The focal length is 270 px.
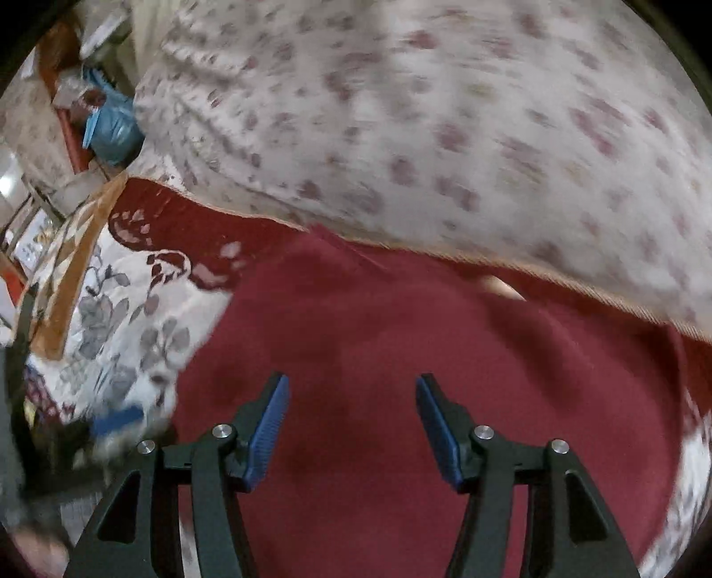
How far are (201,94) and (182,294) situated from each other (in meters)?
0.369

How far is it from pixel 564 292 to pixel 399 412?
197mm

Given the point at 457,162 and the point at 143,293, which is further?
the point at 143,293

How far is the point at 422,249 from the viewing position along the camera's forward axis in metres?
0.275

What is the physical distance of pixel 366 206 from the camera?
27.6 cm

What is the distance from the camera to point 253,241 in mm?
328

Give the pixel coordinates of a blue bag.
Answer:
(111, 129)

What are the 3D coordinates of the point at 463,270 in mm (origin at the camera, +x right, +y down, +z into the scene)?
(104, -33, 240)

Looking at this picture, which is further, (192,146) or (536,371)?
(192,146)

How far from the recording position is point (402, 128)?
216 millimetres

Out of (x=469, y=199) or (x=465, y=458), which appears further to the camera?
(x=469, y=199)

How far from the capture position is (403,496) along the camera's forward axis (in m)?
0.116

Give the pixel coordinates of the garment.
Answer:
[401,356]

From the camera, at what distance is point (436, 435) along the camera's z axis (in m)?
0.085

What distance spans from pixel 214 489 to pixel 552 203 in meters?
0.282

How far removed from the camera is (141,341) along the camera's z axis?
238 mm

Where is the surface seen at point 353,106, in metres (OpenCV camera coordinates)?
(0.001, -0.205, 0.226)

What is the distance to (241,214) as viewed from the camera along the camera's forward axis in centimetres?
38.0
